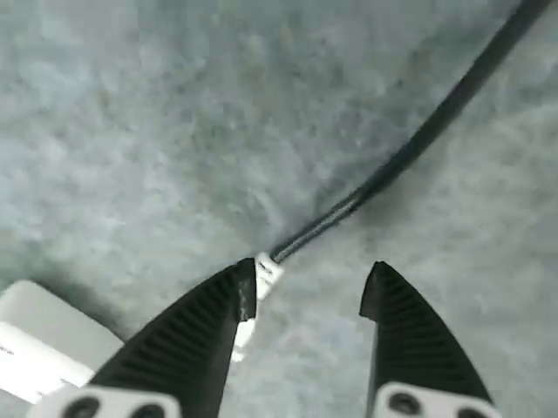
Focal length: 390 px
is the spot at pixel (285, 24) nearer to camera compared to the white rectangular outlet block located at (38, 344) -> Yes.
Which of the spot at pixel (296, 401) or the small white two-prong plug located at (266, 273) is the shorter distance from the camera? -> The small white two-prong plug located at (266, 273).
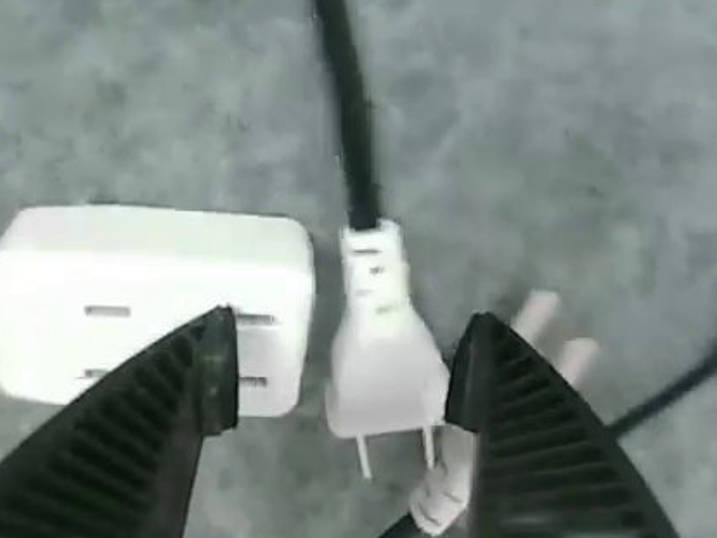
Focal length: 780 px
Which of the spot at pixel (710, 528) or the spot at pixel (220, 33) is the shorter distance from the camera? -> The spot at pixel (220, 33).
